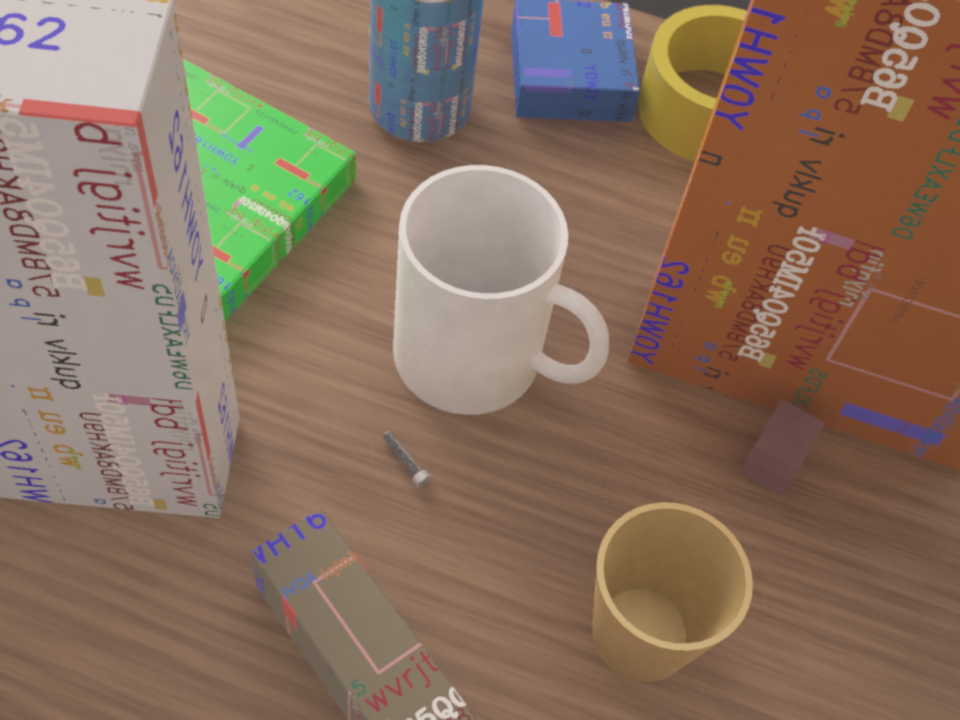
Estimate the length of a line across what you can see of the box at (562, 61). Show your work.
Real span: about 7.9 cm
Edges: (513, 61), (635, 61)
Span in the image = 635 - 513 = 122 px
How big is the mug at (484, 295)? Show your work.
Real span: about 13.3 cm
Edges: (443, 171), (518, 397)
Span in the image = sqrt((518 - 443)^2 + (397 - 171)^2) = 238 px
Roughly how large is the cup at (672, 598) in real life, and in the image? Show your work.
Real span: about 8.2 cm
Edges: (667, 676), (679, 504)
Span in the image = sqrt((679 - 667)^2 + (676 - 504)^2) = 172 px
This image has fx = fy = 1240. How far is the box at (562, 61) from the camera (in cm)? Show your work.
Distance = focal length * real span / span in the image = 1240 * 7.9 / 122 = 80.3 cm
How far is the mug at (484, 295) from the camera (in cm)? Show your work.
Distance = focal length * real span / span in the image = 1240 * 13.3 / 238 = 69.3 cm
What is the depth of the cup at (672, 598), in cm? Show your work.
Distance = focal length * real span / span in the image = 1240 * 8.2 / 172 = 59.1 cm
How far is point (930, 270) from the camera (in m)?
0.57
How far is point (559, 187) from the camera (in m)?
0.77
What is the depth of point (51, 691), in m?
0.58
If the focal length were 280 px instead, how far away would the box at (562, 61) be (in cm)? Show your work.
Distance = focal length * real span / span in the image = 280 * 7.9 / 122 = 18.1 cm
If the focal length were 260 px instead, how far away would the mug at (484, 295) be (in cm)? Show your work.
Distance = focal length * real span / span in the image = 260 * 13.3 / 238 = 14.5 cm
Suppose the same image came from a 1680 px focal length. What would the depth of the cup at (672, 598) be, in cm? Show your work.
Distance = focal length * real span / span in the image = 1680 * 8.2 / 172 = 80.1 cm
